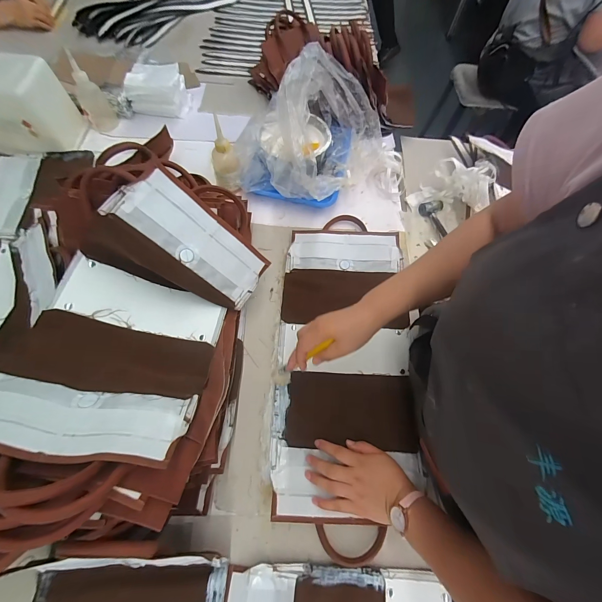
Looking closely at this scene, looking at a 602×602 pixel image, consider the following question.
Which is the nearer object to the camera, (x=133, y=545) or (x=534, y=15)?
(x=133, y=545)

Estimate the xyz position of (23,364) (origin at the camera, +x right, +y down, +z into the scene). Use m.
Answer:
(-0.344, 0.078, 0.362)

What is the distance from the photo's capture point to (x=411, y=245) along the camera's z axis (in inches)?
27.13

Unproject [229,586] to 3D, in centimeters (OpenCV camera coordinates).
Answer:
(-9.7, 38.7, 39.5)

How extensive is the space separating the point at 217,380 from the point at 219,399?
3.1 cm

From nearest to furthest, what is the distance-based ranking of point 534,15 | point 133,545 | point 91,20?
point 133,545 → point 91,20 → point 534,15

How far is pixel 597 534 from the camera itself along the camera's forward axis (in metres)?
0.14

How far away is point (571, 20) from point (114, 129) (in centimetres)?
166.8

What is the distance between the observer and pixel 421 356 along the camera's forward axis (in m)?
0.44

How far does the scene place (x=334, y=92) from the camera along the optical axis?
662 mm

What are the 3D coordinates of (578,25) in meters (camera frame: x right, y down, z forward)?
(1.056, -1.050, 1.110)

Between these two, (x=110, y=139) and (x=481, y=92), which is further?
(x=481, y=92)

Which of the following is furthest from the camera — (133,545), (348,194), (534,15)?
(534,15)

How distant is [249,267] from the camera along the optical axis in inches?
20.31

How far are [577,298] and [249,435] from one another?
0.46 meters

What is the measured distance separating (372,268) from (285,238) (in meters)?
0.20

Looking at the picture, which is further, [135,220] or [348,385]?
[348,385]

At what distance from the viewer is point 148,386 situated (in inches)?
15.26

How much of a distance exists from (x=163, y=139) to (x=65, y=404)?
1.763 feet

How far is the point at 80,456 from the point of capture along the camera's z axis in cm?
29.0

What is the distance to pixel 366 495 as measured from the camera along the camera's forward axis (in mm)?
418

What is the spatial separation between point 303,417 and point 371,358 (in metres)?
0.16

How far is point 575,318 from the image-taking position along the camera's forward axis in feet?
0.52
